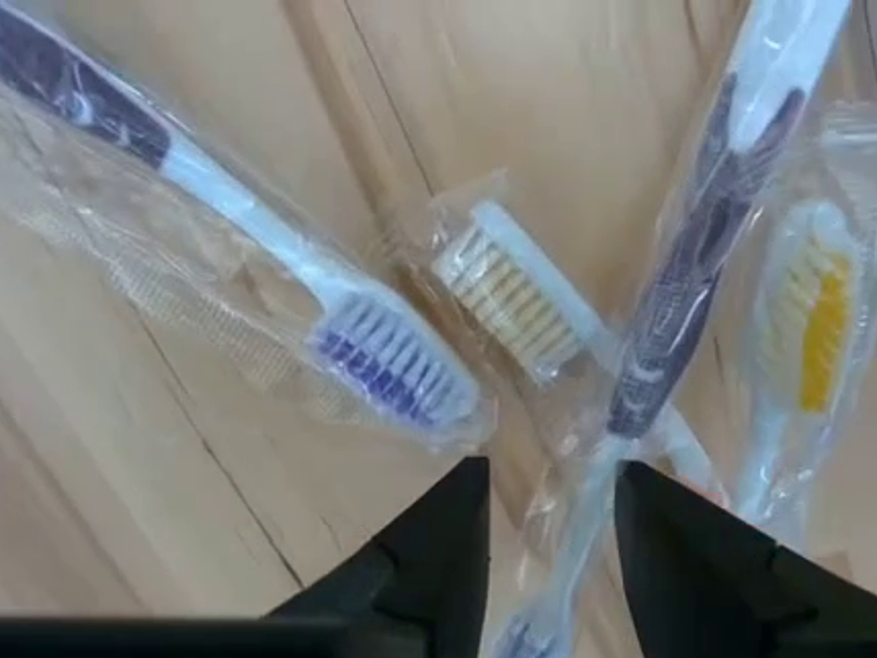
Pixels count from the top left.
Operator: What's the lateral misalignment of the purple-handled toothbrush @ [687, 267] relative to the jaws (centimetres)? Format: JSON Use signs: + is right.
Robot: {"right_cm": 2.2}
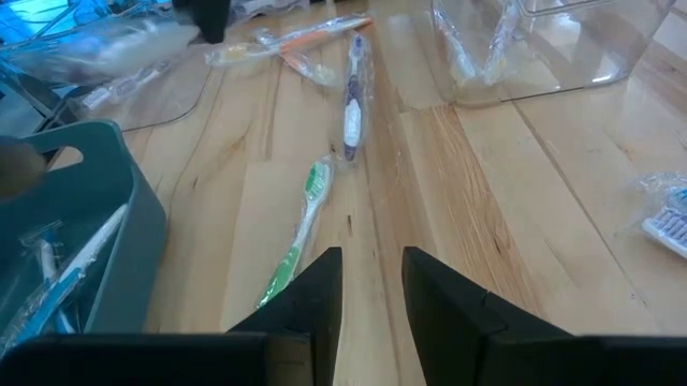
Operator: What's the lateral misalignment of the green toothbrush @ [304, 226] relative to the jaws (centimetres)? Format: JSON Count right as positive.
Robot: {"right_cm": -3.8}
